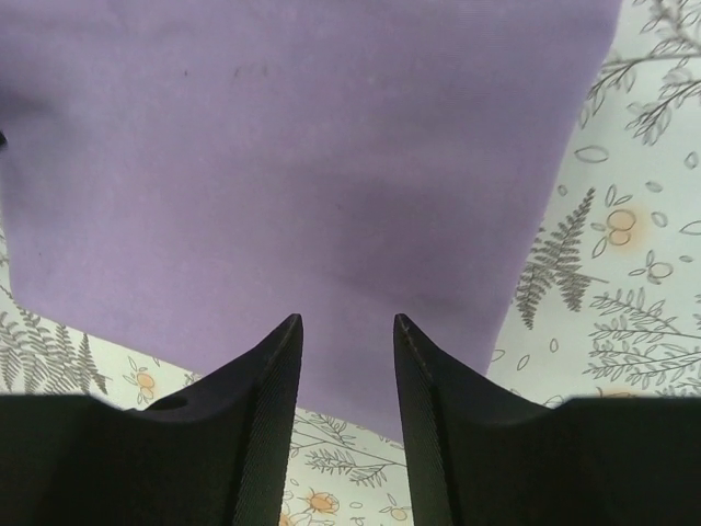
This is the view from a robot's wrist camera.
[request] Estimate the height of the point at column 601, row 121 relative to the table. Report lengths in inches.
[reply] 0.0
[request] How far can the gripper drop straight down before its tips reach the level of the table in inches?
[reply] 1.9
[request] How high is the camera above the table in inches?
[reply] 6.8
